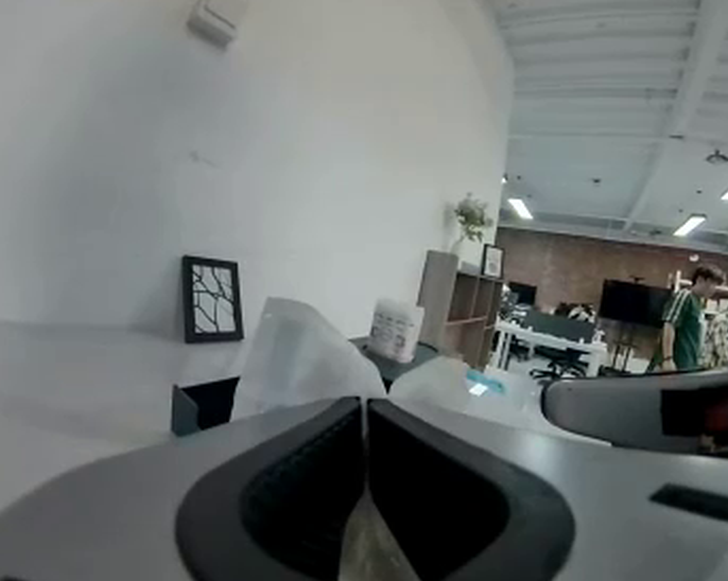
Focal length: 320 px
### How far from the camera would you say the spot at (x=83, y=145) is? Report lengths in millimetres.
The camera is 351 millimetres from the spot at (x=83, y=145).

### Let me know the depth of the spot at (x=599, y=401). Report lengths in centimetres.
Maybe 12.9 centimetres.

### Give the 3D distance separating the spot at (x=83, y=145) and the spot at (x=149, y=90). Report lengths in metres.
roughly 0.138 metres

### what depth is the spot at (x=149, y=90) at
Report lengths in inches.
Depth: 15.6 inches.

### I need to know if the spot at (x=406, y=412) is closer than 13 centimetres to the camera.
yes

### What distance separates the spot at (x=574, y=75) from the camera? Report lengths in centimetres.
191.7 centimetres or so.

